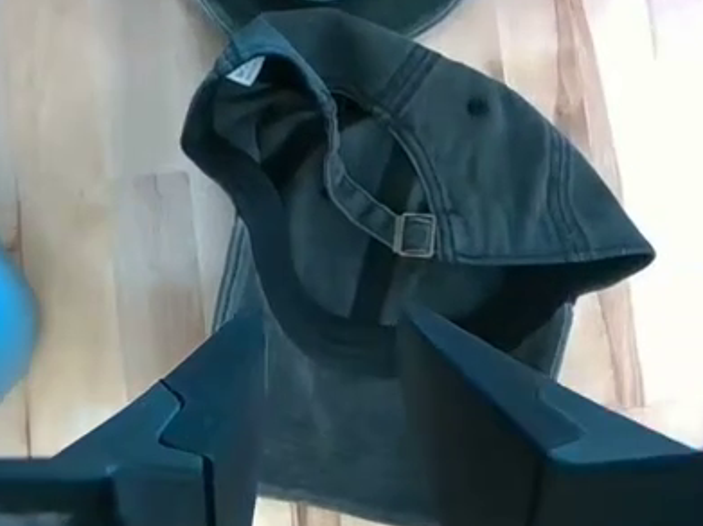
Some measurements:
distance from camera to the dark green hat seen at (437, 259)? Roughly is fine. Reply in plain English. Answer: 12 inches.
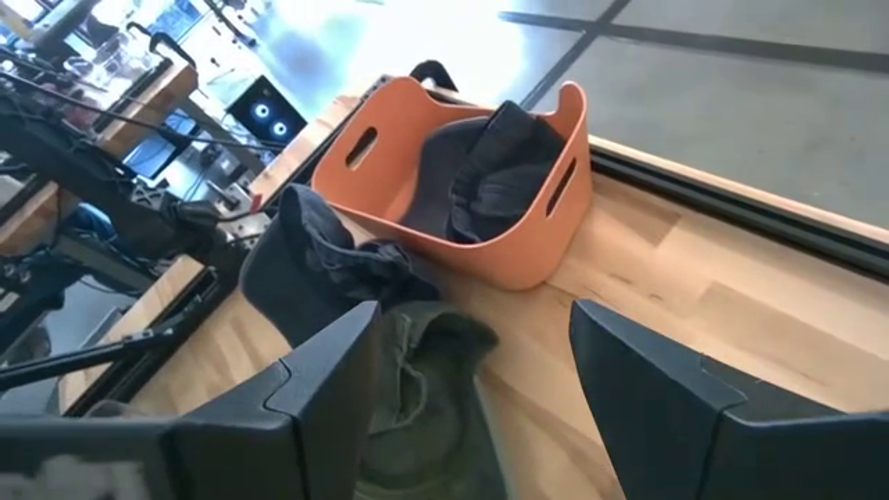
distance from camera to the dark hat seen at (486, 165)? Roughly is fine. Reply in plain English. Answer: 19 inches.
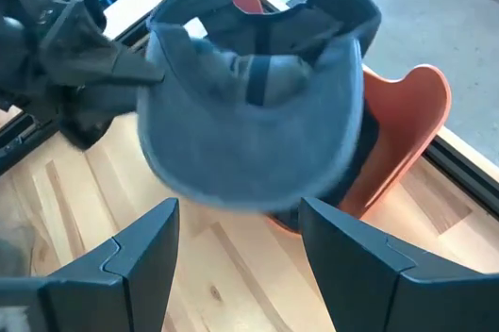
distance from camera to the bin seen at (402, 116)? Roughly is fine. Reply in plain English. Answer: 12 inches.
